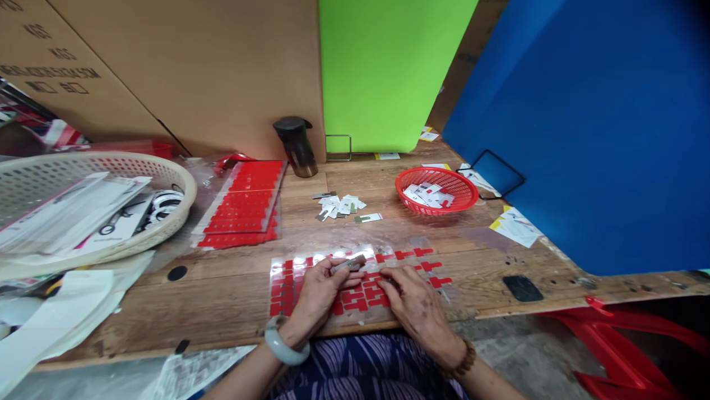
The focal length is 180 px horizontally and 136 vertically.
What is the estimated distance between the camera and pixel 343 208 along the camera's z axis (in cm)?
42.4

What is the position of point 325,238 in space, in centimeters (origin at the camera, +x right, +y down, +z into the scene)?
(-6.4, 11.0, 37.2)

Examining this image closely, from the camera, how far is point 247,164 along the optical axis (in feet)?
1.739

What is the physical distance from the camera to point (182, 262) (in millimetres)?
332

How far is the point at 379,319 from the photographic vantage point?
27.5 centimetres

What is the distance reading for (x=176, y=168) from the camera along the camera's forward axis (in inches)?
14.49

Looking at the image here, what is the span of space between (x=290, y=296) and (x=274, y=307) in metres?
0.031

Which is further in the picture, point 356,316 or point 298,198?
point 298,198

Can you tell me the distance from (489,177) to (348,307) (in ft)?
1.746

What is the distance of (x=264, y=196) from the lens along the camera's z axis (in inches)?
17.21

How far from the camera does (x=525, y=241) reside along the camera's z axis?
1.280 ft

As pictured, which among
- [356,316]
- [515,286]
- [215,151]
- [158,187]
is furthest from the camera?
[215,151]

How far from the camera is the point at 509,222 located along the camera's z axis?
0.422 meters

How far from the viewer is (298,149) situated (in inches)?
16.96

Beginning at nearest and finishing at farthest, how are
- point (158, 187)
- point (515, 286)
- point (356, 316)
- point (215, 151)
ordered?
point (356, 316)
point (515, 286)
point (158, 187)
point (215, 151)

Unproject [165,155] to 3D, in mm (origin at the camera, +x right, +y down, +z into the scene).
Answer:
(-531, -167, 455)

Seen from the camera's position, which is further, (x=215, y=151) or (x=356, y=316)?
(x=215, y=151)

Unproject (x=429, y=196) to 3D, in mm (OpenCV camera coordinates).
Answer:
(180, -11, 441)

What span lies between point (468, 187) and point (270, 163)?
0.546 meters

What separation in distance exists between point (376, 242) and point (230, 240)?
314mm

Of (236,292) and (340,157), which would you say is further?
(340,157)

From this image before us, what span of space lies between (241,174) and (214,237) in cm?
24.8

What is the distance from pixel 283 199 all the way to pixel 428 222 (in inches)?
14.23
